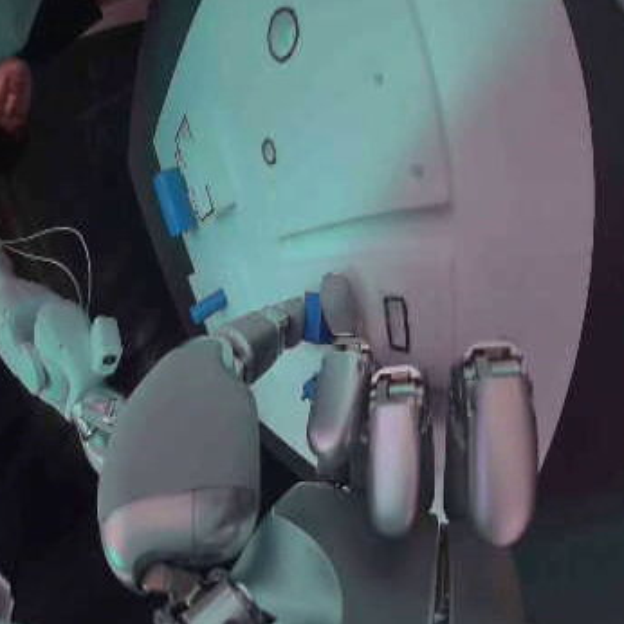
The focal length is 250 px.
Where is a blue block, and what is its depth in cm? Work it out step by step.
Position in the image: (170, 190)
Opposite edges: (164, 170), (185, 232)
Span in pixels = sqrt((185 - 164)^2 + (232 - 170)^2) = 65 px
Real span: about 5.9 cm
Depth = focal length * real span / span in pixels = 250 * 5.9 / 65 = 22.7 cm
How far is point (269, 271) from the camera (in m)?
0.18
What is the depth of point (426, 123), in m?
0.06
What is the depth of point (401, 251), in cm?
9.7
